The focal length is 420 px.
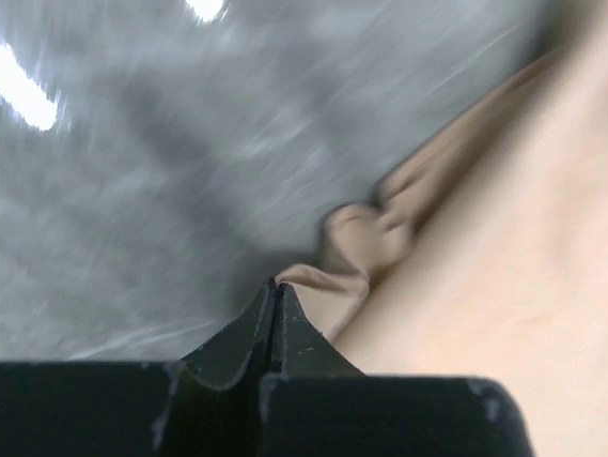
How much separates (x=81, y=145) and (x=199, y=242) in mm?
53

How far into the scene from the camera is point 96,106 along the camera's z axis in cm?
12.8

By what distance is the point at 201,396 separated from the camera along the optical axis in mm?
42

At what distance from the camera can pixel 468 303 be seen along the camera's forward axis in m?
0.234

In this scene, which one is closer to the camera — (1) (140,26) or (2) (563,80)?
(1) (140,26)

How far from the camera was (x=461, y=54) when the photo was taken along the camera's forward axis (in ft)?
0.533

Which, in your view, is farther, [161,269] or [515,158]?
[515,158]

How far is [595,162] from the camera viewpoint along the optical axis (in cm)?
21.6

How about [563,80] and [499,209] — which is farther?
[499,209]

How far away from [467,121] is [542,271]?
0.391ft

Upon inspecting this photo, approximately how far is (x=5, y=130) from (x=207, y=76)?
0.204 ft

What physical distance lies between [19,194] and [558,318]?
0.998 ft

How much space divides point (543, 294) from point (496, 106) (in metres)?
0.137

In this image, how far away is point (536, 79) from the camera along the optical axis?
7.02 inches

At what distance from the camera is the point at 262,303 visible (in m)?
0.120

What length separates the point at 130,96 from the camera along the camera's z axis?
130 millimetres

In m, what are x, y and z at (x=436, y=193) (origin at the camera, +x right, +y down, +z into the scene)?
(0.060, -0.016, 0.191)

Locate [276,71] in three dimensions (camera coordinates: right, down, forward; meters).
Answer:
(-0.009, -0.053, 0.142)

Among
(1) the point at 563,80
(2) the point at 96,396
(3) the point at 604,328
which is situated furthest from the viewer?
(3) the point at 604,328

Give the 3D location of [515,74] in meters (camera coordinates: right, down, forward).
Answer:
(0.088, -0.064, 0.176)

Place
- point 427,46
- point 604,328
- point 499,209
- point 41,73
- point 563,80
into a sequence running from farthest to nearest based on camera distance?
point 604,328 → point 499,209 → point 563,80 → point 427,46 → point 41,73

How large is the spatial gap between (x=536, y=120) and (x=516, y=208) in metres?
0.045

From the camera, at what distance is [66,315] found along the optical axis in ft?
0.510
